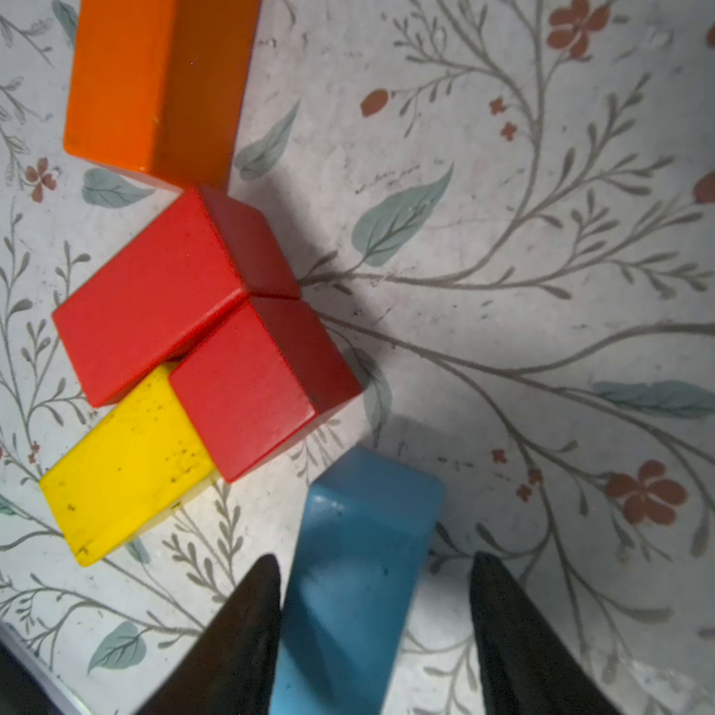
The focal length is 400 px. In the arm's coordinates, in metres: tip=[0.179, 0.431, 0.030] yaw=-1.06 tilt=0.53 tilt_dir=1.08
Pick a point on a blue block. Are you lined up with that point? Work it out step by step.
Blue block: at (354, 575)
Spot straight below the gripper: (383, 579)
Gap right in the picture: about -0.004 m
Gap up in the picture: about 0.006 m
Picture right, in the arm's axes = (cos(yaw), sin(yaw)) = (cos(-1.06), sin(-1.06)) = (0.489, -0.872)
Picture up, in the arm's axes = (-sin(yaw), cos(yaw)) = (0.872, 0.489)
Move = gap right * picture right + gap up * picture up = -0.004 * (0.489, -0.872) + 0.006 * (0.872, 0.489) = (0.003, 0.006) m
New position = tip + move = (0.179, 0.431) + (0.003, 0.006) = (0.182, 0.437) m
Distance to move = sqrt(0.003^2 + 0.006^2) = 0.007 m
Lined up (within 0.02 m)? 0.007 < 0.02, so yes
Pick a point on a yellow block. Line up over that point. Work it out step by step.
Yellow block: at (124, 471)
Spot straight below the gripper: (383, 579)
Gap right in the picture: about -0.068 m
Gap up in the picture: about 0.021 m
Picture right, in the arm's axes = (cos(yaw), sin(yaw)) = (cos(-1.06), sin(-1.06)) = (0.489, -0.872)
Picture up, in the arm's axes = (-sin(yaw), cos(yaw)) = (0.872, 0.489)
Move = gap right * picture right + gap up * picture up = -0.068 * (0.489, -0.872) + 0.021 * (0.872, 0.489) = (-0.015, 0.070) m
New position = tip + move = (0.179, 0.431) + (-0.015, 0.070) = (0.164, 0.501) m
Distance to move = sqrt((-0.015)^2 + 0.070^2) = 0.072 m
Already lined up (within 0.02 m)? 0.072 >= 0.02, so no
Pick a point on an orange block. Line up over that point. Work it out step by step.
Orange block: at (154, 81)
Spot straight below the gripper: (383, 579)
Gap right in the picture: about -0.052 m
Gap up in the picture: about 0.109 m
Picture right, in the arm's axes = (cos(yaw), sin(yaw)) = (cos(-1.06), sin(-1.06)) = (0.489, -0.872)
Picture up, in the arm's axes = (-sin(yaw), cos(yaw)) = (0.872, 0.489)
Move = gap right * picture right + gap up * picture up = -0.052 * (0.489, -0.872) + 0.109 * (0.872, 0.489) = (0.070, 0.099) m
New position = tip + move = (0.179, 0.431) + (0.070, 0.099) = (0.249, 0.530) m
Distance to move = sqrt(0.070^2 + 0.099^2) = 0.121 m
Already lined up (within 0.02 m)? 0.121 >= 0.02, so no
